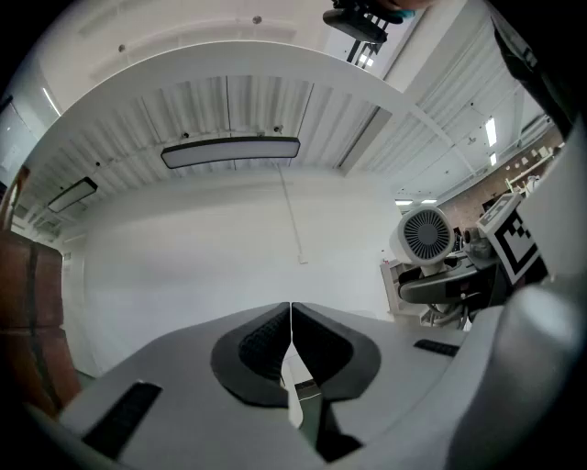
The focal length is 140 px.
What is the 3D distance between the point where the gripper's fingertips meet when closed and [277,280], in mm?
1330

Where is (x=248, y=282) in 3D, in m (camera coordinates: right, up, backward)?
(-0.450, -0.466, -1.303)

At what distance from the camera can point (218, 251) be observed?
53.49 inches

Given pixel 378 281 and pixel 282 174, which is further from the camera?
pixel 282 174

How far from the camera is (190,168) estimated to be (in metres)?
1.527

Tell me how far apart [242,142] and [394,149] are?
8.170 feet

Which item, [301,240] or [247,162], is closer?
[301,240]

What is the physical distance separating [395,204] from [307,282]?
2197 mm

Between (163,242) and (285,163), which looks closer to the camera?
(163,242)

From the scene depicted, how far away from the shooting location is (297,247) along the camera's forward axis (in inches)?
60.46

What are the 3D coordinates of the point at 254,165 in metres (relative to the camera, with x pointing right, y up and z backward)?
(-0.563, 1.011, -1.848)

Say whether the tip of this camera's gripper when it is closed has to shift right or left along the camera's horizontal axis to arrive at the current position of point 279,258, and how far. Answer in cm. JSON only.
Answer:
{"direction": "left", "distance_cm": 15.8}

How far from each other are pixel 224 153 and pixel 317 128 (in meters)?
1.195

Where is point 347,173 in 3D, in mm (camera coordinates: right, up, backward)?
(907, 1055, -2145)

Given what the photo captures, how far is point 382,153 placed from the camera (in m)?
1.989

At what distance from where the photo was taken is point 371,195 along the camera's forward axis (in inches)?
83.24

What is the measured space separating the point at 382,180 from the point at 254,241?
2.630m

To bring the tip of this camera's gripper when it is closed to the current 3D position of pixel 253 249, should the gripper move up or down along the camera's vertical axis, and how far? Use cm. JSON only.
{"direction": "down", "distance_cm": 9.4}

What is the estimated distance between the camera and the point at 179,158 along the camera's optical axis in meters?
0.961

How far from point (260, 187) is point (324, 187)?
3.013 ft

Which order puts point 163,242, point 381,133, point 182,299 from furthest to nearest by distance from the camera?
1. point 381,133
2. point 163,242
3. point 182,299

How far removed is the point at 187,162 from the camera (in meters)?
1.040

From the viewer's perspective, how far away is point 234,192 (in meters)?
1.650

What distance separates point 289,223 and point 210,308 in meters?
1.240

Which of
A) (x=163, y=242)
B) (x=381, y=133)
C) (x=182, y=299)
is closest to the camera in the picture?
(x=182, y=299)

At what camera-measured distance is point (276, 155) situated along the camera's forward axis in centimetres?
127.2

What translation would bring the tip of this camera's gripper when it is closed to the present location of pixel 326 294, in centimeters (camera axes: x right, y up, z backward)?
(34.1, -57.7, -128.9)
